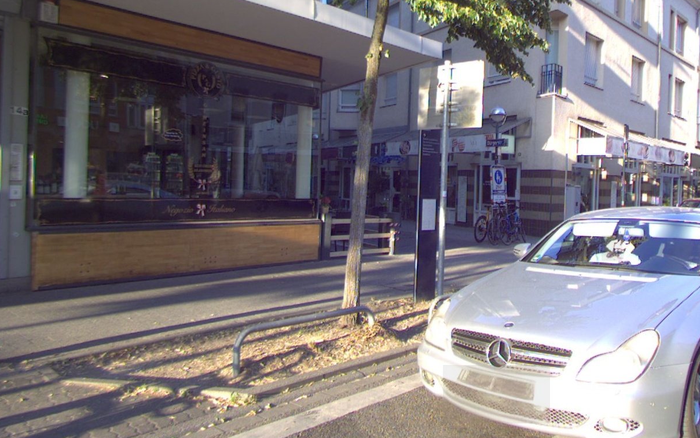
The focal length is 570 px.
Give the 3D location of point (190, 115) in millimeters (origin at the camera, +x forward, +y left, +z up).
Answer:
(18104, 4810, 3073)

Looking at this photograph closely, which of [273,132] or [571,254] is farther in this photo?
[273,132]

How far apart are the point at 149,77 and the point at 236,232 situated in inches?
102

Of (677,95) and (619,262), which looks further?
(677,95)

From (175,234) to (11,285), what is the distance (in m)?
2.09

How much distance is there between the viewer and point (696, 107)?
25550mm

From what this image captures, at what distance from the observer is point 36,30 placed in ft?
26.3

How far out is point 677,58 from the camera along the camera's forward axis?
23480 mm

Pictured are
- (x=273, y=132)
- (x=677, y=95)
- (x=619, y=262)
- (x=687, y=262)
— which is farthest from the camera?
(x=677, y=95)

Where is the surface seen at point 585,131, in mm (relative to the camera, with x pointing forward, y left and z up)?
(18440, -7907, 2800)

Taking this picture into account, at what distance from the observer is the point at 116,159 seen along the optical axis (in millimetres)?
21067

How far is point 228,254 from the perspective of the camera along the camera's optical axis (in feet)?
31.1

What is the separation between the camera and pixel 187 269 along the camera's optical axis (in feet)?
29.7

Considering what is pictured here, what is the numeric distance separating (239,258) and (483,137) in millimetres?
10367

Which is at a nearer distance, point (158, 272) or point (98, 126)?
point (158, 272)

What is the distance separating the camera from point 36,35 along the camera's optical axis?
7507mm

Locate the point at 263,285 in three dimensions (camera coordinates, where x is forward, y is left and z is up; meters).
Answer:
(8.38, 1.19, -0.90)

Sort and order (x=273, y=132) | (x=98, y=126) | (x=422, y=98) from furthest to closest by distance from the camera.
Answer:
(x=273, y=132), (x=98, y=126), (x=422, y=98)

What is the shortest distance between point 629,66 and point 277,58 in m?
15.6

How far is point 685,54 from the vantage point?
24.0 metres

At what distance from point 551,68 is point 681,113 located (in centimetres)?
1125

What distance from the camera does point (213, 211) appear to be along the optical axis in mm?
9389

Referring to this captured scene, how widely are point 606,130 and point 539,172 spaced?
229 cm
